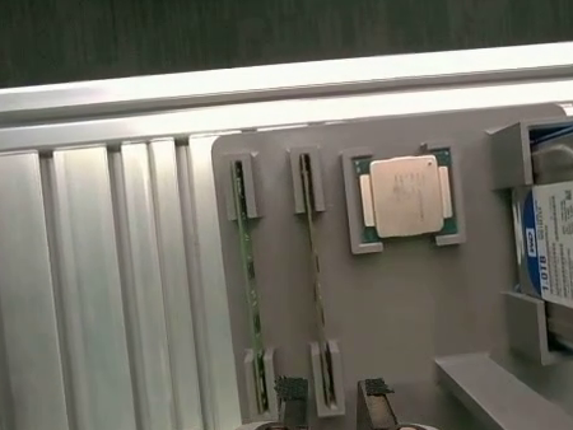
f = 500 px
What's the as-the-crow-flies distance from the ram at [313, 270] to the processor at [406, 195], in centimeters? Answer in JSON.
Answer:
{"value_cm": 6.7}
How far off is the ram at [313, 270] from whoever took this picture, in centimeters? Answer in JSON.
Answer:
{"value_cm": 28.3}
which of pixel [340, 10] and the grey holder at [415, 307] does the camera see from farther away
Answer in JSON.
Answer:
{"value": "pixel [340, 10]"}
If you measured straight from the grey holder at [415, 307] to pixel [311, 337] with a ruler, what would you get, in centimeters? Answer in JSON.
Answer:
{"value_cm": 6.3}
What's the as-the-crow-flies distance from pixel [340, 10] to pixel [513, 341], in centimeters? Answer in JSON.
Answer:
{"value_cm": 102.6}
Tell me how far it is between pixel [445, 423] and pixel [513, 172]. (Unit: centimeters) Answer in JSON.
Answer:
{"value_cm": 14.9}
